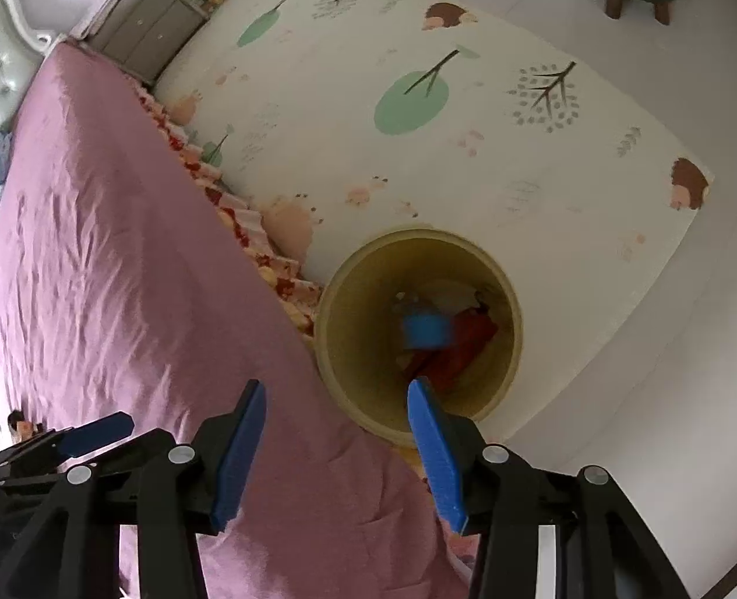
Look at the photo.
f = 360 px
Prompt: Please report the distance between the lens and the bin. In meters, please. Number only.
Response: 0.625

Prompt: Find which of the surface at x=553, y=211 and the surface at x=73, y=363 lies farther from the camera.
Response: surface at x=553, y=211

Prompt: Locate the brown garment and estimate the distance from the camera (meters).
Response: No brown garment in this image.

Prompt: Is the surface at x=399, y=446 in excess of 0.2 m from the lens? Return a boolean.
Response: True

